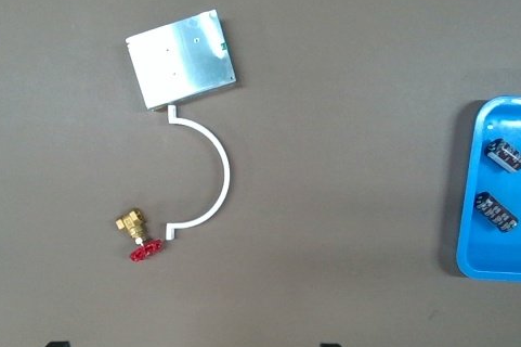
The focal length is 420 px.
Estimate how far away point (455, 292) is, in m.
0.651
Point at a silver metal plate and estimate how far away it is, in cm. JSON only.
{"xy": [180, 59], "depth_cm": 57.2}
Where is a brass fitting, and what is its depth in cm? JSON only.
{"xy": [132, 221], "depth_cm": 62.9}
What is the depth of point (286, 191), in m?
0.635
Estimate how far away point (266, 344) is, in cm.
67.5
